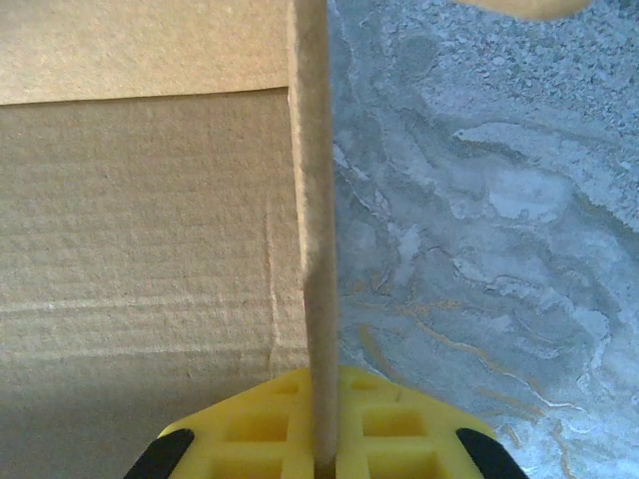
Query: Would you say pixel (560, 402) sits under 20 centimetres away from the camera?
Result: yes
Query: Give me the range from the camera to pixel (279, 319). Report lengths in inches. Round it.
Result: 4 inches or so.
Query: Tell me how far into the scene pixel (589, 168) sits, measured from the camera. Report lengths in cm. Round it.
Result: Roughly 11 centimetres.
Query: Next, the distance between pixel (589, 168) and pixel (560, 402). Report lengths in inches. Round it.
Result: Close to 3 inches.
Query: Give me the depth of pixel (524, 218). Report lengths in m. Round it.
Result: Approximately 0.11 metres.
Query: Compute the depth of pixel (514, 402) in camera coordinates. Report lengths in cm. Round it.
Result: About 11 centimetres from the camera.
